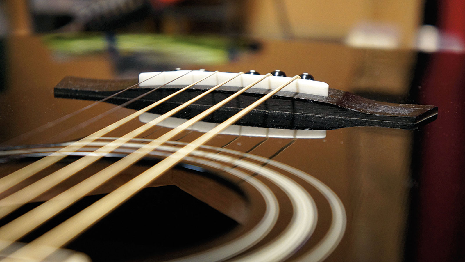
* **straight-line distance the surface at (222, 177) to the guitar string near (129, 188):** 1.1 inches
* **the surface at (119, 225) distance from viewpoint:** 7.0 inches
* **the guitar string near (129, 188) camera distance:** 7.3 inches
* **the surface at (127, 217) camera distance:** 7.1 inches
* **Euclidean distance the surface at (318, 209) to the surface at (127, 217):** 2.2 inches
